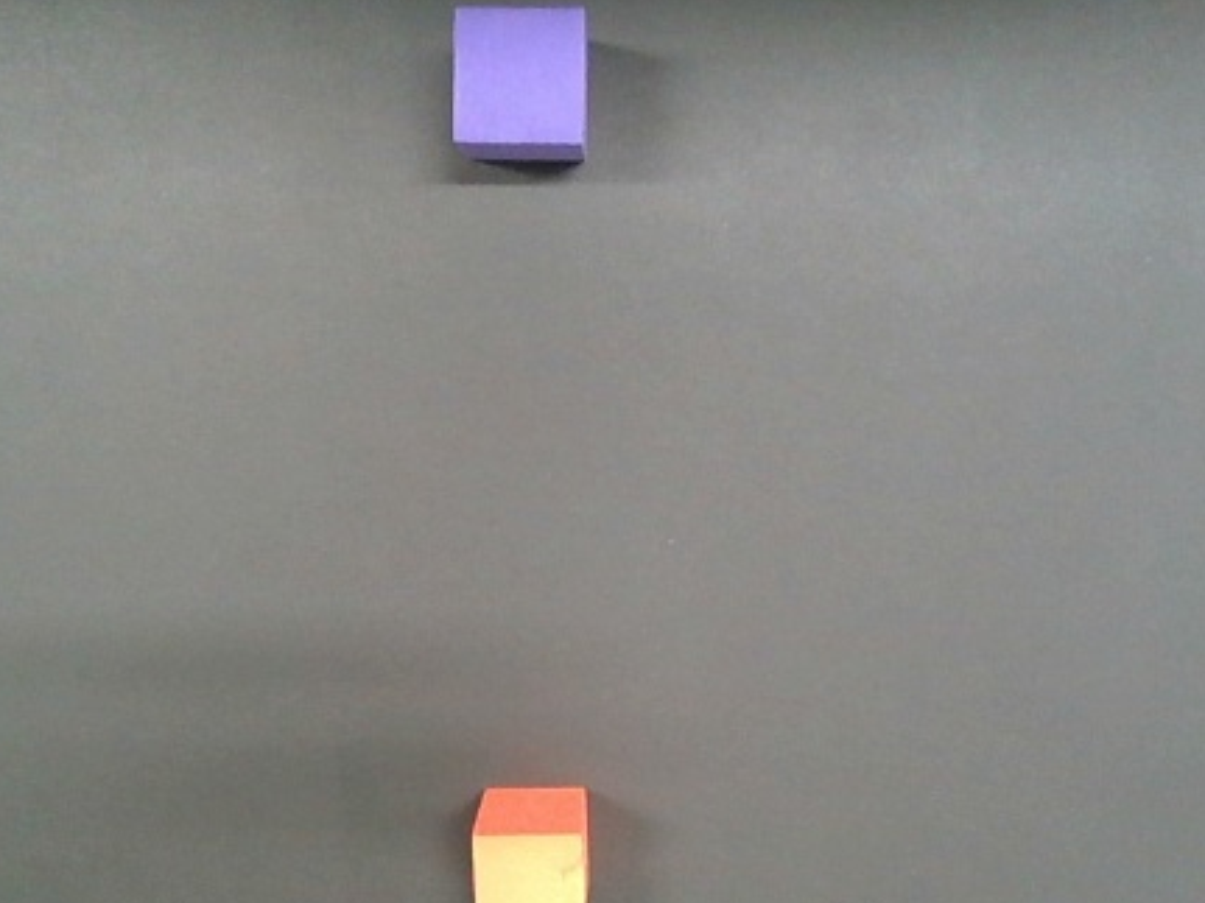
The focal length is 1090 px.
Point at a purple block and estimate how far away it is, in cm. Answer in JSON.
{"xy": [515, 85], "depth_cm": 50.2}
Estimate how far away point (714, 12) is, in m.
0.54
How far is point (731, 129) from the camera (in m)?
0.55
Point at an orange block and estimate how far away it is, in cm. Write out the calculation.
Pixel: (532, 873)
Edge pixels: (471, 863), (591, 863)
Span in the image = 591 - 471 = 120 px
Real span ≈ 6.5 cm
Distance = focal length * real span / span in the image = 1090 * 6.5 / 120 = 59.0 cm
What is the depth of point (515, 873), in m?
0.58
